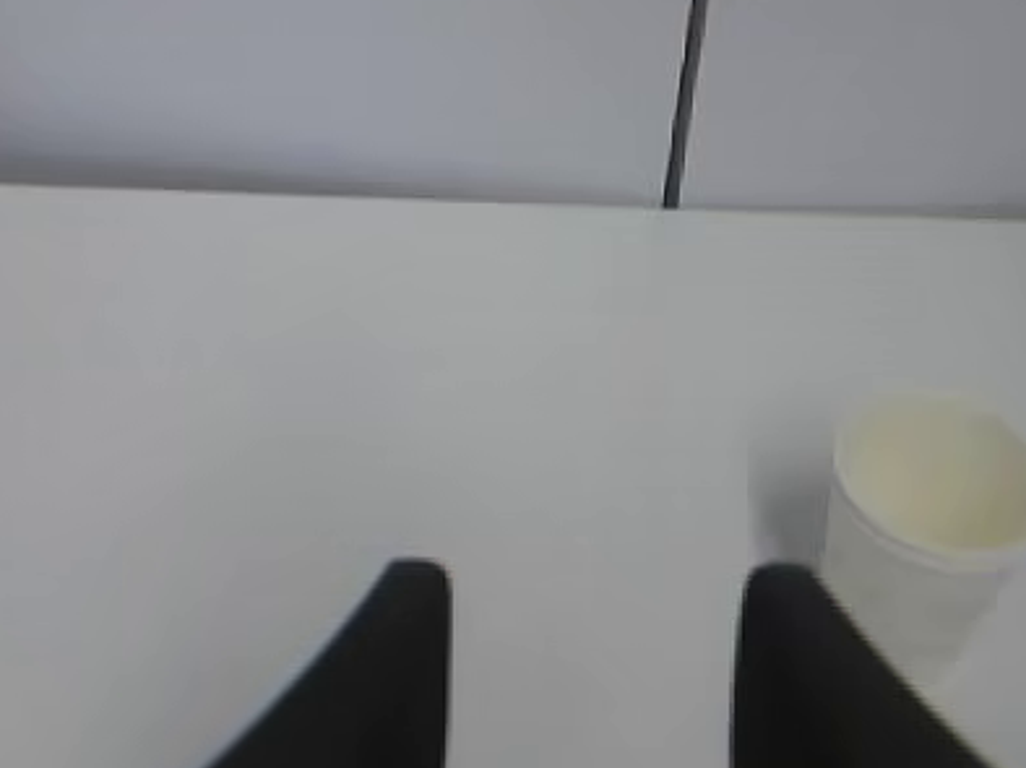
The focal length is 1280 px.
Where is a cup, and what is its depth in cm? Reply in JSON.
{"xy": [941, 490], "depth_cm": 45.6}
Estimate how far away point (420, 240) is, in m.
0.634
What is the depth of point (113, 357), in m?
0.556
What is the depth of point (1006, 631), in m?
0.480
